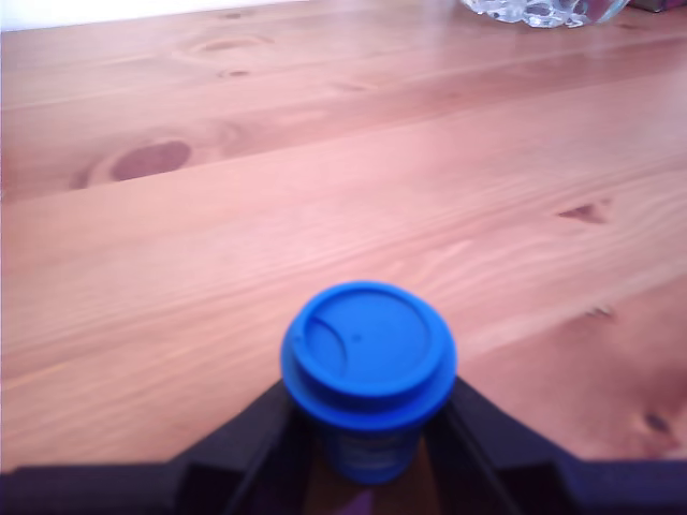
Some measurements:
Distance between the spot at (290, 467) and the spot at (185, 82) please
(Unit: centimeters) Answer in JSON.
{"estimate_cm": 26.4}
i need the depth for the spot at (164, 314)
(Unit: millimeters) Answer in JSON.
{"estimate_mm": 159}
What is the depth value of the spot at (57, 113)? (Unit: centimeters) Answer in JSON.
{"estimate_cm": 26.3}
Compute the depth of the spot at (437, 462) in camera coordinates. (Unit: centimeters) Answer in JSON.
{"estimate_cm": 10.4}
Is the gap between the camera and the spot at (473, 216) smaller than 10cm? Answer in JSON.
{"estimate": false}
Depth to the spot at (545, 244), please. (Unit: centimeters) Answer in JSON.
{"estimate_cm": 18.8}
